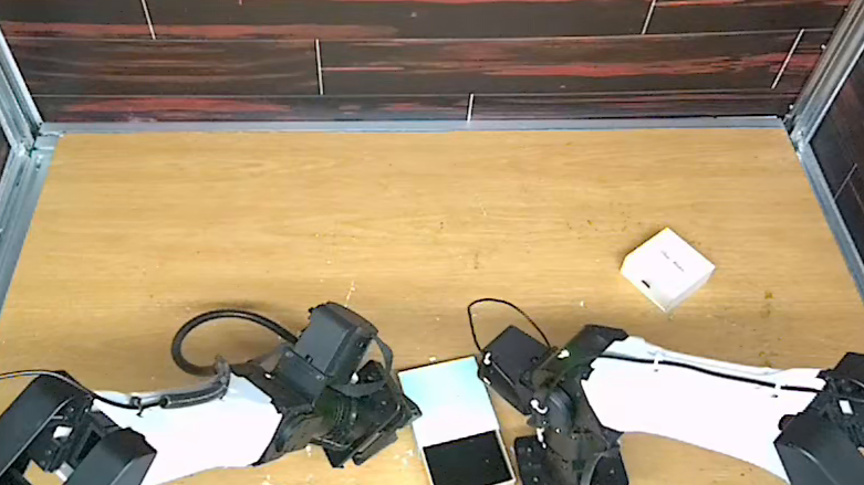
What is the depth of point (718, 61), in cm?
116.9
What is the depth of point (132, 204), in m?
1.137
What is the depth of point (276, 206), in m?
1.145
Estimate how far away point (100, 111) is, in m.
1.235
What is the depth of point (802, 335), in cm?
99.5
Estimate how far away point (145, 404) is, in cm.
54.5
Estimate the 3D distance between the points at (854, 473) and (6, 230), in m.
1.057
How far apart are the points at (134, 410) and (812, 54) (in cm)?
106.1
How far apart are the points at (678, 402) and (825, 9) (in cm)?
76.2
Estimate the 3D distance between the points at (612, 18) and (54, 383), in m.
0.857
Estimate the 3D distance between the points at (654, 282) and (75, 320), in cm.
73.0
